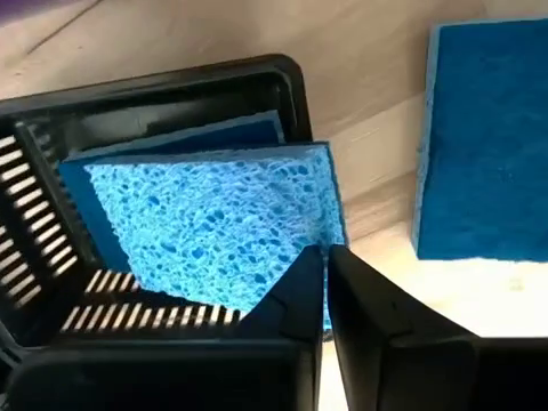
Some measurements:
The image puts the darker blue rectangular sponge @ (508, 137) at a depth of 145mm.
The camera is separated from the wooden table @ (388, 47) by 148mm.
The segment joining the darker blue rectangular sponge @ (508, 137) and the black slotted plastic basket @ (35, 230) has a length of 234mm.
